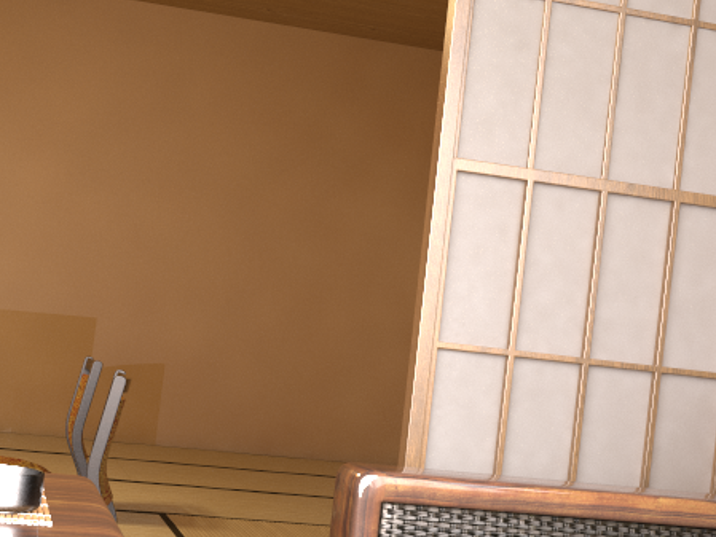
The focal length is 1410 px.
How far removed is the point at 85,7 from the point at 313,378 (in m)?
2.47

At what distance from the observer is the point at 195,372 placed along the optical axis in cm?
813

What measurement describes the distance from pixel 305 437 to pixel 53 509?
6.98m

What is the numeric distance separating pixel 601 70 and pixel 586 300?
965 millimetres

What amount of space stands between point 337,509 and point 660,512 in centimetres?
44

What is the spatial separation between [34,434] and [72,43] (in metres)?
2.20

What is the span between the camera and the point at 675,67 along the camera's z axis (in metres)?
3.29

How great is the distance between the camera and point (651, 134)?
3212 mm

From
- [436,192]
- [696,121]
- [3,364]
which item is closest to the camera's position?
[436,192]

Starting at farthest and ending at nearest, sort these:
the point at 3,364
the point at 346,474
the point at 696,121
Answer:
the point at 3,364 > the point at 696,121 > the point at 346,474

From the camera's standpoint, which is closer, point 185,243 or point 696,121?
point 696,121

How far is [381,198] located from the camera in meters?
8.43

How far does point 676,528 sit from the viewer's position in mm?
1939

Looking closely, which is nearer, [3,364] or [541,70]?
[541,70]

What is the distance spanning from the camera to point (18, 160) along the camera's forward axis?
792 centimetres

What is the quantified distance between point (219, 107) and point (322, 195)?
0.78 m

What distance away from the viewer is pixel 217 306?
8.18 meters

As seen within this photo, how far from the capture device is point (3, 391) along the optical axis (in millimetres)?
7859

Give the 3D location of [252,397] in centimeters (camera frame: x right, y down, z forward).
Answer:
(-61, 75, 821)

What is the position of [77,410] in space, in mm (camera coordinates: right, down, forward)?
(-1009, 511, 5059)

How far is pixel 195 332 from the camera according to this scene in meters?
8.14

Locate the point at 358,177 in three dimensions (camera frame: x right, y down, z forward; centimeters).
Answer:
(0, -53, 841)
